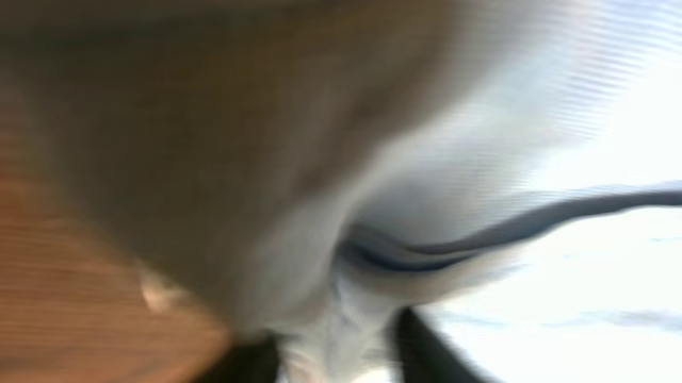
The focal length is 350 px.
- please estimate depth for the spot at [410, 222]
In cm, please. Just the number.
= 8.8
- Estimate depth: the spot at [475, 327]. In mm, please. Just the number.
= 118
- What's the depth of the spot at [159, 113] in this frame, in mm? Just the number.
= 59
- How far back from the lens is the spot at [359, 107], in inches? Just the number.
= 2.6
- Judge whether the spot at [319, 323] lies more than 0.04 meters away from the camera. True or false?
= true
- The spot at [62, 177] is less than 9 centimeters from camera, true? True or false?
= true
